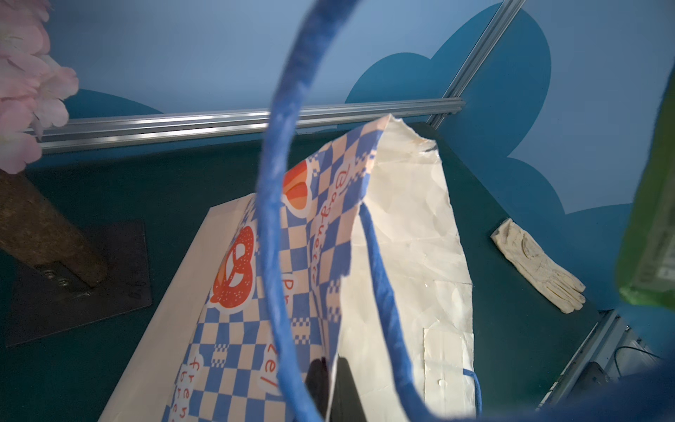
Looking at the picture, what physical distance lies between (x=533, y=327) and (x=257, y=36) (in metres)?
0.75

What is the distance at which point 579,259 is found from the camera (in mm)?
602

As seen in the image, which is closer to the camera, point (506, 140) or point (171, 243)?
point (171, 243)

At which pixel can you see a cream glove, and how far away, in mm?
(537, 267), 577 mm

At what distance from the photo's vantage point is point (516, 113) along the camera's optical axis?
2.052 ft

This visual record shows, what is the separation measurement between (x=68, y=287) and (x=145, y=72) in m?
0.30

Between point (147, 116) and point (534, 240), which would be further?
point (534, 240)

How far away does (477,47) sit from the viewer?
63.2 cm

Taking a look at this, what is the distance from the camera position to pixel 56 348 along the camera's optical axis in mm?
278

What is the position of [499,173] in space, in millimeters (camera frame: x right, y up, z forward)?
(494, 140, 701)

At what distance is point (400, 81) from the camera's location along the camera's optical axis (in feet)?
2.02

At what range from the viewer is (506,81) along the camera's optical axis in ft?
2.04

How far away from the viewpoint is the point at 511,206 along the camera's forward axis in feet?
2.29

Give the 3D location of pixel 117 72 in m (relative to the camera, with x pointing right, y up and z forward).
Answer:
(-0.318, 0.208, 0.347)

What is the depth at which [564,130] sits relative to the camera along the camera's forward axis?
560 mm

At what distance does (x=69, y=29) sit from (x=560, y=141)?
3.012 feet

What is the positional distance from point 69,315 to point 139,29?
1.190ft

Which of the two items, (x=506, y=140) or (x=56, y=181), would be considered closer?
(x=56, y=181)
